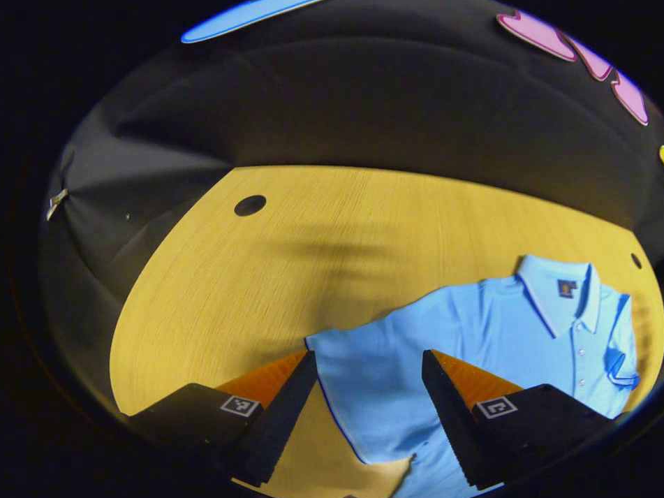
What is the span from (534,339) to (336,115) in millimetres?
375

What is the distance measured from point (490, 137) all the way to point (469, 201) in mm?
118

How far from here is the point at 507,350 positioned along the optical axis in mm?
140

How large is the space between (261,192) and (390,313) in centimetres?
28.6

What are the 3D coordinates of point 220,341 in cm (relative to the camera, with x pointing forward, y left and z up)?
(19.6, 12.2, -10.6)

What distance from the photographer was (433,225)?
260 mm

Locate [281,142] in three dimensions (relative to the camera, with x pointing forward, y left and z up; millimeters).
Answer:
(307, 85, 187)

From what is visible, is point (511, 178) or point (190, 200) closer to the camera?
point (511, 178)

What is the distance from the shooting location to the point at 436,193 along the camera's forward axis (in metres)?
0.296

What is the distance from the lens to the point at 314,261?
0.807 ft

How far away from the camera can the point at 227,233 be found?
296 mm

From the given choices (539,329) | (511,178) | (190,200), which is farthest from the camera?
(190,200)

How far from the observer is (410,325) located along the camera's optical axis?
0.184 meters

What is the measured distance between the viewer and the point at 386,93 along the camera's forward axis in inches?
7.54

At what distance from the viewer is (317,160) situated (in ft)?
1.120

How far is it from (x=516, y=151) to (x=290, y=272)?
1.130 feet

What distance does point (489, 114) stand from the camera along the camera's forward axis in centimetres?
16.9

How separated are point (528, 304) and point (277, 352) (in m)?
0.270

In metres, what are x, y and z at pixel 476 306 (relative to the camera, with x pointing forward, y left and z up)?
(0.182, -0.143, -0.067)

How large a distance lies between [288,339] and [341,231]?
15.4 cm

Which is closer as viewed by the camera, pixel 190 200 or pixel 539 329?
pixel 539 329

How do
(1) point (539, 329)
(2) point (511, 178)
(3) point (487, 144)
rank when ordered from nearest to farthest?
(1) point (539, 329) < (3) point (487, 144) < (2) point (511, 178)

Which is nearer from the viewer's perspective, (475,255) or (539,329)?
(539,329)
